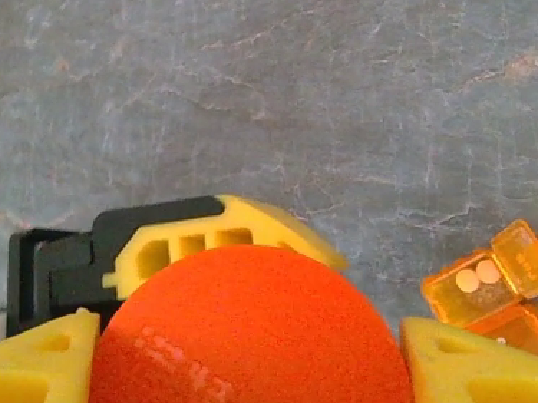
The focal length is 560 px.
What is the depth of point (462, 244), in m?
0.28
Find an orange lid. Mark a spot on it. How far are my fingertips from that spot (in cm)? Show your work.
Where the fingertips would meet: pixel (261, 346), depth ≈ 9.3 cm
Orange lid: pixel (246, 369), depth ≈ 7.8 cm
Ahead = object depth - fingertip depth = 7.8 - 9.3 = -1.5 cm
Right of the fingertips ≈ -0.2 cm
Down from the fingertips ≈ -0.3 cm
Straight-line distance = sqrt(ahead^2 + right^2 + down^2) = sqrt((-1.5)^2 + (-0.2)^2 + (-0.3)^2) = 1.5 cm
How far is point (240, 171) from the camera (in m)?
0.37
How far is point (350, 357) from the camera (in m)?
0.08
